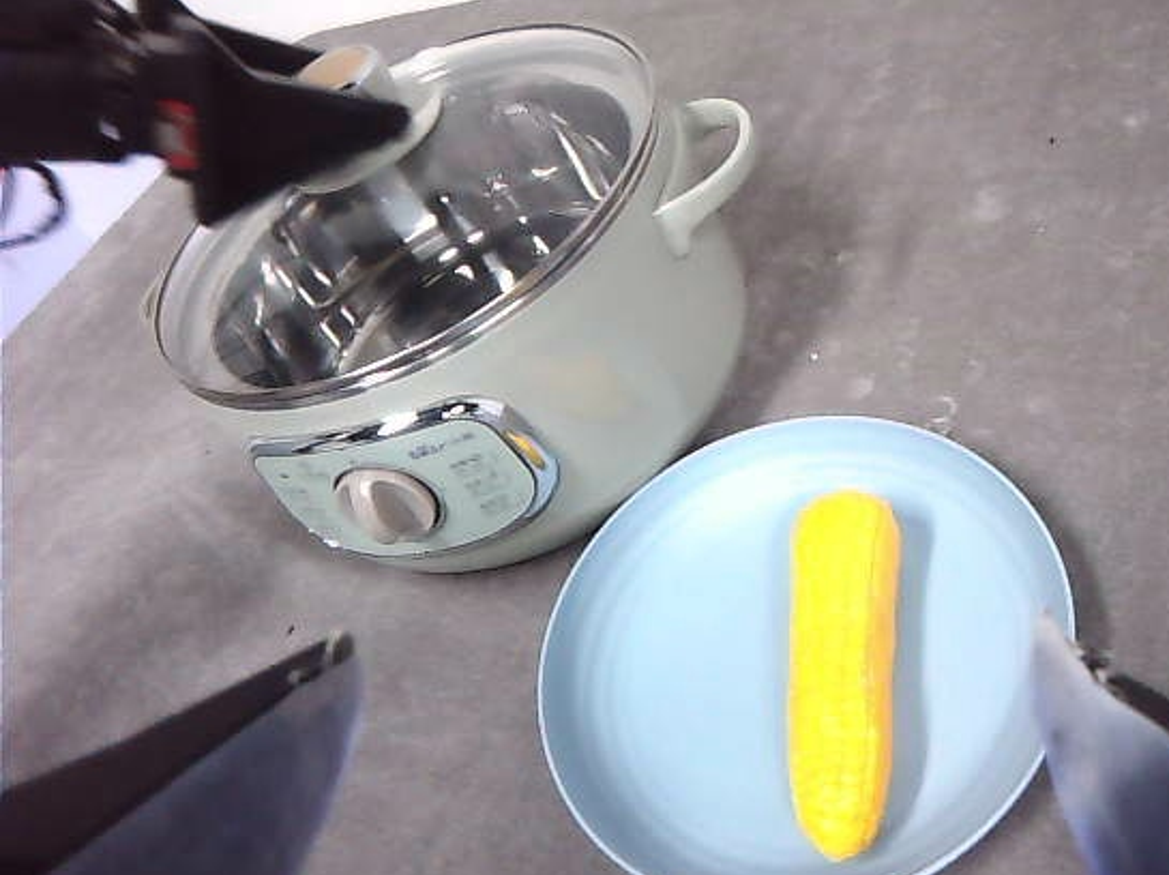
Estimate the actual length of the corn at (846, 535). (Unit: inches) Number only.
5.1

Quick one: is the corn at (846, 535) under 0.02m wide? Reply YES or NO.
NO

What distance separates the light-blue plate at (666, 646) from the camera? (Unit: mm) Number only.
394

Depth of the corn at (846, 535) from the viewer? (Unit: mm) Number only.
354

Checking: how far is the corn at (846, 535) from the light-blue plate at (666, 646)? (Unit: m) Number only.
0.092

